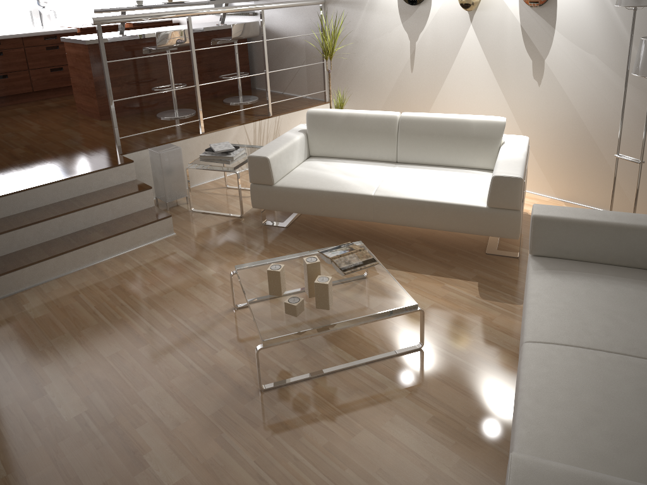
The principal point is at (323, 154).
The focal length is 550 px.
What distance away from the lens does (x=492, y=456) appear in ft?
6.63

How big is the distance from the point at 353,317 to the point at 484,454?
0.73 metres

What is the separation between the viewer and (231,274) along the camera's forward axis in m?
2.95

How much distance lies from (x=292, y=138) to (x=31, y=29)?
15.2 feet

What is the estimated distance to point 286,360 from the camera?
259 centimetres

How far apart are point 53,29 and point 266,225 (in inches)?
173

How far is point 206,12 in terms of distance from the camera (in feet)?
15.2

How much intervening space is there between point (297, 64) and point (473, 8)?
90.0 inches

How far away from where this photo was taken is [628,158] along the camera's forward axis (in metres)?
3.25

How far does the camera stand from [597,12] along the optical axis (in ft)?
12.1

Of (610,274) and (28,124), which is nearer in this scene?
(610,274)

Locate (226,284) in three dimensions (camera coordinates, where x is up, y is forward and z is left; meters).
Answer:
(-0.77, 3.26, 0.57)

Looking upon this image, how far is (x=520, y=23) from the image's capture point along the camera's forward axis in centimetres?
410

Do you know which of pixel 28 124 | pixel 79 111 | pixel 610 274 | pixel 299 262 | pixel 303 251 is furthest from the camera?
pixel 79 111

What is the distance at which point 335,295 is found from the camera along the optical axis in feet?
8.67

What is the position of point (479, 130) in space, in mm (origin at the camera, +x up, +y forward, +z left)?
(161, 3764, -1060)

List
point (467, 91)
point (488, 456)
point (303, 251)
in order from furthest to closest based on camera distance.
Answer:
point (467, 91) → point (303, 251) → point (488, 456)

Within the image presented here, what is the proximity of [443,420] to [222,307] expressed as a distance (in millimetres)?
1351

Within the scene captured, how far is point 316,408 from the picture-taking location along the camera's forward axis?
2.29 meters

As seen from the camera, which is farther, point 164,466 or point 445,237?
point 445,237

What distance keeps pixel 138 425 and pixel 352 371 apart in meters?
0.92

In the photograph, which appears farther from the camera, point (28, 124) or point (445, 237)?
point (28, 124)

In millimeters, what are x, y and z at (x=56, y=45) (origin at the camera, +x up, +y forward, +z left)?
(1309, 6651, 3209)
